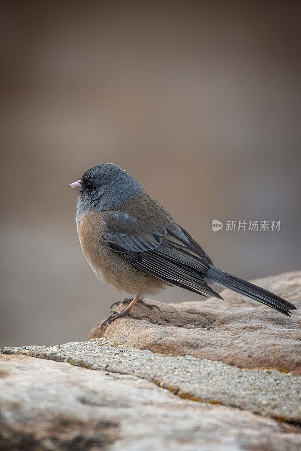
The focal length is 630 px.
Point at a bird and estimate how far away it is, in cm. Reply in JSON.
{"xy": [146, 244], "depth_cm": 35.0}
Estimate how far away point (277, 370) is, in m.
0.273
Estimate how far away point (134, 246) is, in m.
0.350
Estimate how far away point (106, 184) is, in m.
0.368
